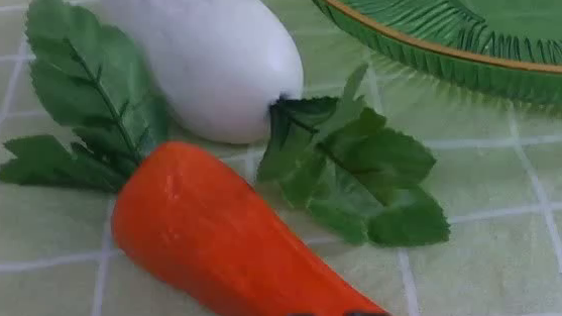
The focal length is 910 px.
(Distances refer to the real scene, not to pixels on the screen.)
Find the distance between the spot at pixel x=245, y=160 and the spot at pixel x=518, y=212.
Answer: approximately 3.8 in
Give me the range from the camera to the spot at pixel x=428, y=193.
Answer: approximately 12.0 in
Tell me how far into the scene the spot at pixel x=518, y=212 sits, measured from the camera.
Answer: approximately 11.6 in
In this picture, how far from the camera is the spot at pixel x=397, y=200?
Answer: approximately 11.8 in
